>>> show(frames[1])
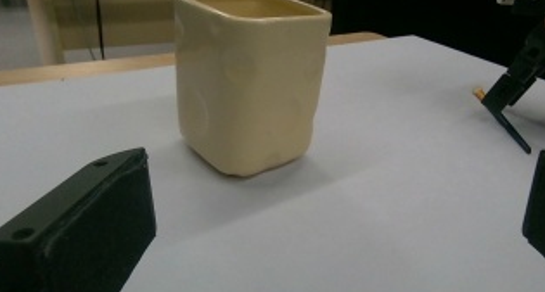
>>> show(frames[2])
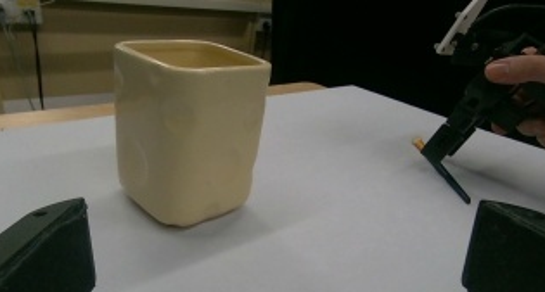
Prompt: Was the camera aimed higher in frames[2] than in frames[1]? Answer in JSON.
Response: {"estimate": "yes"}

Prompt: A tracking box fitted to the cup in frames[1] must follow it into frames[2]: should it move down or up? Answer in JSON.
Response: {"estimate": "down"}

